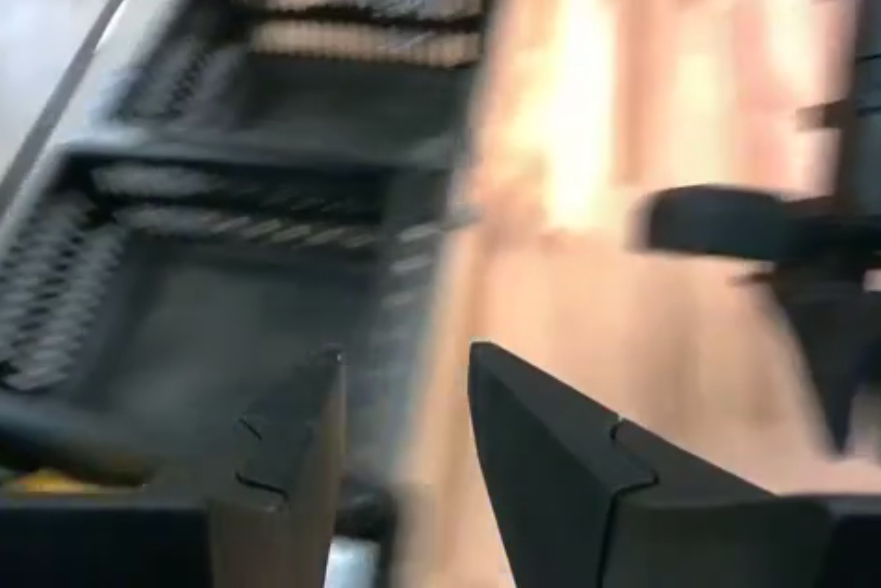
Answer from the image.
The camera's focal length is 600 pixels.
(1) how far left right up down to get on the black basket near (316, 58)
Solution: Move 4.4cm to the left and 4.4cm up.
